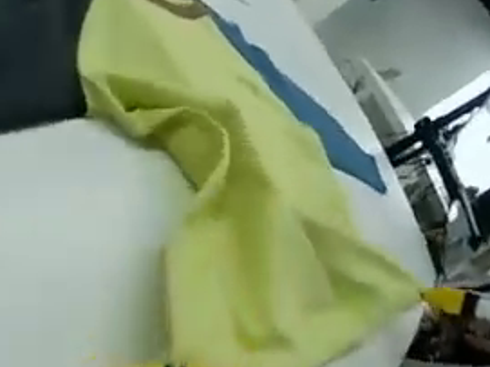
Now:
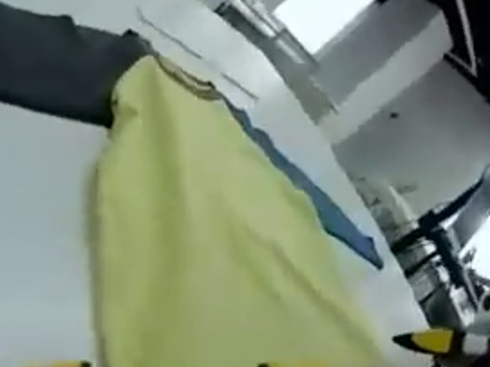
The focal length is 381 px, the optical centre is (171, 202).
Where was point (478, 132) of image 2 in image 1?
[464, 23]
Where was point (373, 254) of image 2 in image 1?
[376, 177]
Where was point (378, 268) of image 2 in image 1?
[382, 193]
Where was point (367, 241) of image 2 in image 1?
[370, 161]
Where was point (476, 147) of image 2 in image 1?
[462, 36]
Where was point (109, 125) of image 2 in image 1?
[72, 117]
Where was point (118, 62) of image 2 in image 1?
[79, 0]
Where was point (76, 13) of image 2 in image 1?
out of view
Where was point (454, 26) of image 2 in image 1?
out of view
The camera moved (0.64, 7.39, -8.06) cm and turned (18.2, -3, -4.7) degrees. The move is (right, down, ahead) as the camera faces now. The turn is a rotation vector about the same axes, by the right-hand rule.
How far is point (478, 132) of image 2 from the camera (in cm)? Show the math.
Match in image 1: (464, 23)
Lens distortion: too large to triangulate
Estimated depth ≈ 375.5 cm
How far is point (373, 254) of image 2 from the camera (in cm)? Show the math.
Match in image 1: (376, 177)
Lens distortion: too large to triangulate
Estimated depth ≈ 64.5 cm
